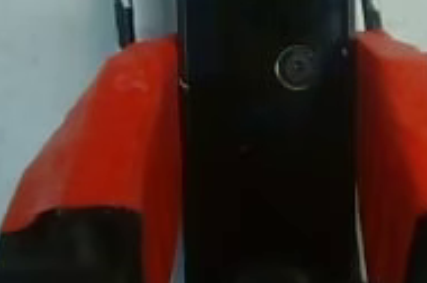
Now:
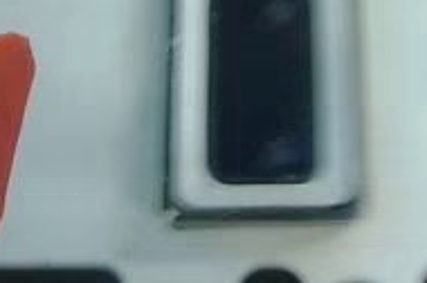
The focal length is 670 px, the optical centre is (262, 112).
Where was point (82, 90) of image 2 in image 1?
hidden
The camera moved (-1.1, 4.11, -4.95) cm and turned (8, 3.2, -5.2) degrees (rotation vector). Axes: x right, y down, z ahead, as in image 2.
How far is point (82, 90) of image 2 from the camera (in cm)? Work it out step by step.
Match in image 1: hidden, so can't triangulate
Depth ≈ 18.5 cm
